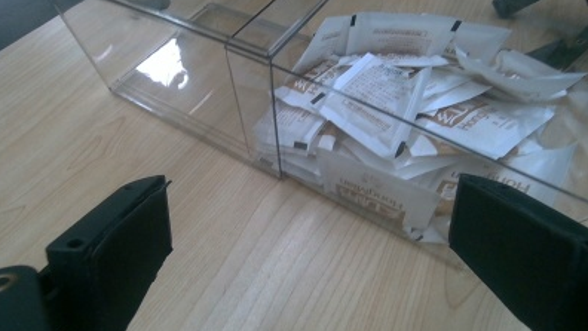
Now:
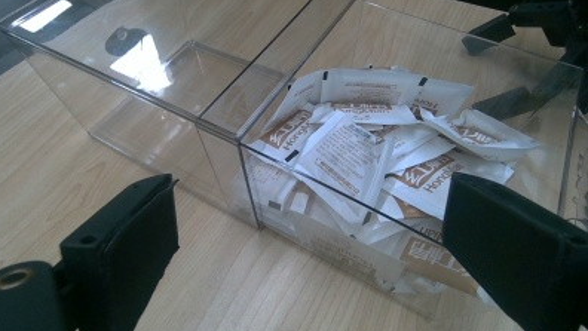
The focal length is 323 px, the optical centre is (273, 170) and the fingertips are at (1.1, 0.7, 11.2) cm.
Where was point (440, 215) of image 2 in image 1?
[476, 151]
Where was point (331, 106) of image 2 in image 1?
[358, 55]
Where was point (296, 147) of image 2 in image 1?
[322, 90]
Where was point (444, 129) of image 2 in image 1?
[480, 67]
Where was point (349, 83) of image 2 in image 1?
[378, 30]
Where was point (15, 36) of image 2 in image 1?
out of view
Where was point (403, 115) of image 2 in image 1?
[434, 60]
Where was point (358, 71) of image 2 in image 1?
[388, 15]
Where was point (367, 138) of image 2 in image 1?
[399, 74]
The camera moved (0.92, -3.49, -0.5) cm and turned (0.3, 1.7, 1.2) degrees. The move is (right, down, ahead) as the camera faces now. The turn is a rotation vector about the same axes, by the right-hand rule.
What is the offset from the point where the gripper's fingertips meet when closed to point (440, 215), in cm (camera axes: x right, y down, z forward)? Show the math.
In image 1: (476, 151)
Lens distortion: small
Corrected for the turn = (476, 151) rotated by (-0.3, -1.7, -1.2) degrees = (462, 149)
Disparity in y = 149 - 215 = -66 px
Pixels from centre = 149 - 170 = -21 px
Depth = (focal length × move down - pixels from centre × move ahead) / disparity = (323 × (-3.49) - (-21) × (-0.5)) / (-66) = (-1127.27 - 10.5) / (-66) = -1137.77 / (-66) = 17.2 cm
Right of the camera = (x - centre x) × depth / focal length = (440 - 273) × 17.2 / 323 = 8.9 cm
Down from the camera = (y - centre y) × depth / focal length = (215 - 170) × 17.2 / 323 = 2.4 cm
Offset = (right, down, depth) - fingertips = (8.9, 2.4, 17.2) - (1.1, 0.7, 11.2) = (7.8, 1.7, 6.0) cm
If I closed now, would that point be between the fingertips? no
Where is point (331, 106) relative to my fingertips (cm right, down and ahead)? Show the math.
In image 1: (358, 55)
Lens distortion: small
Corrected for the turn = (358, 55) rotated by (-0.3, -1.7, -1.2) degrees = (345, 56)
Disparity in y = 56 - 106 = -50 px
Pixels from centre = 56 - 170 = -114 px
Depth = (focal length × move down - pixels from centre × move ahead) / disparity = (323 × (-3.49) - (-114) × (-0.5)) / (-50) = (-1127.27 - 57) / (-50) = -1184.27 / (-50) = 23.7 cm
Right of the camera = (x - centre x) × depth / focal length = (331 - 273) × 23.7 / 323 = 4.3 cm
Down from the camera = (y - centre y) × depth / focal length = (106 - 170) × 23.7 / 323 = -4.7 cm
Offset = (right, down, depth) - fingertips = (4.3, -4.7, 23.7) - (1.1, 0.7, 11.2) = (3.2, -5.4, 12.5) cm
If I closed now, would that point be between the fingertips? no
